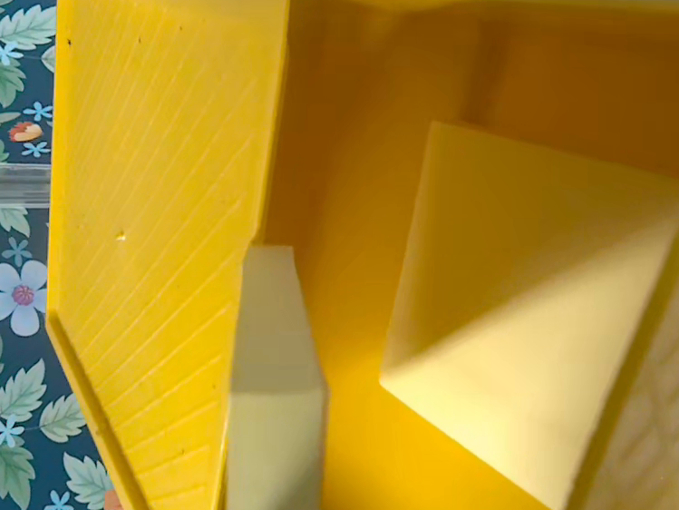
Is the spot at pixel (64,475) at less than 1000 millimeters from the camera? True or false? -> true
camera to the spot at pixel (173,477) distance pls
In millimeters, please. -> approx. 184 millimeters
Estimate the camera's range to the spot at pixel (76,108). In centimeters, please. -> approx. 24.4 centimeters
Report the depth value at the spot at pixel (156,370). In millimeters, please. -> approx. 191 millimeters
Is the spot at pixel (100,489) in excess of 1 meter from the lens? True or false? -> false
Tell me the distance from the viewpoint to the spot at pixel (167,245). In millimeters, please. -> approx. 178 millimeters
